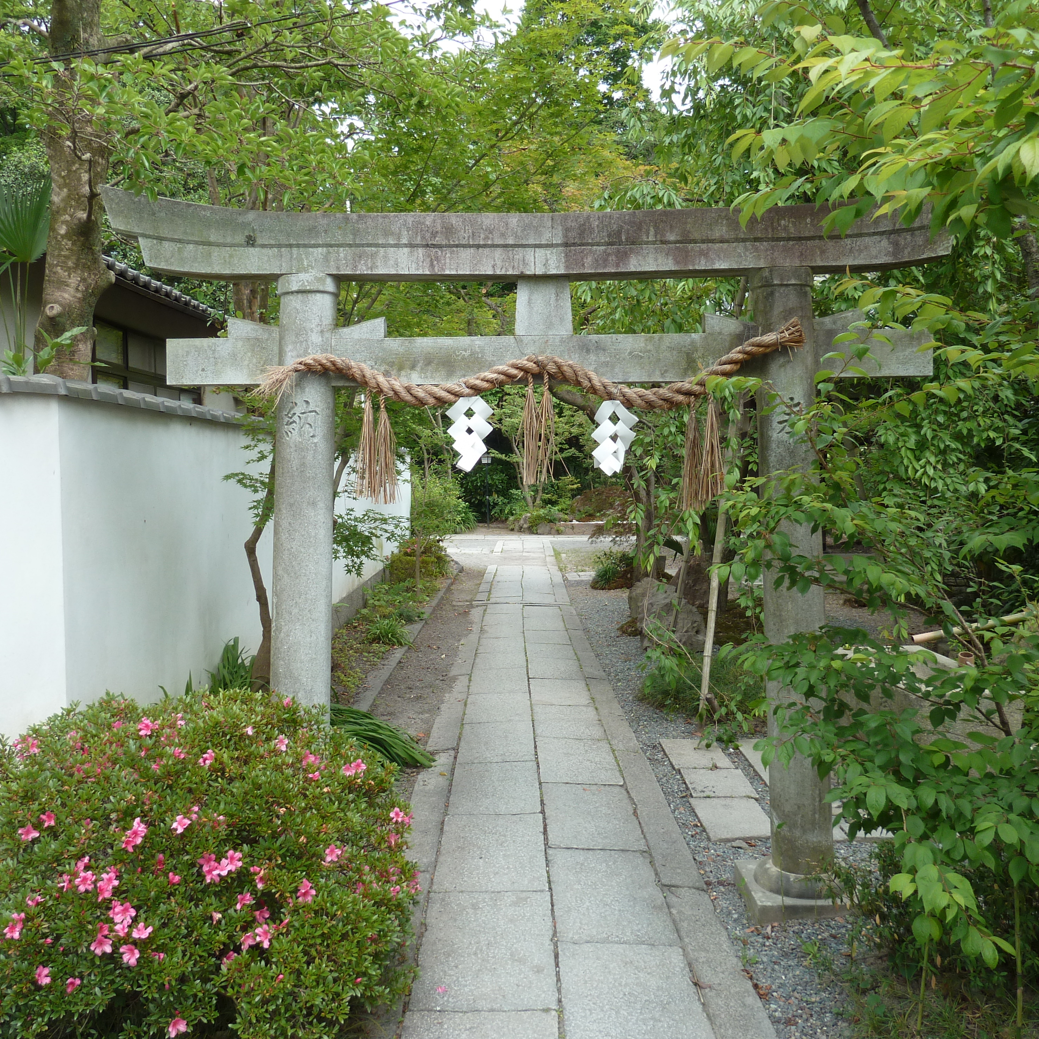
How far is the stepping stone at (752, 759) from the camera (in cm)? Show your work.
Edge pixels: (748, 739), (767, 785)
True size ≈ 31.5 cm
Apparent size = √((767 - 748)² + (785 - 739)²) = 50 px
Focal length ≈ 840 px
Distance from the camera = focal length × true size / apparent size = 840 × 31.5 / 50 = 529.2 cm
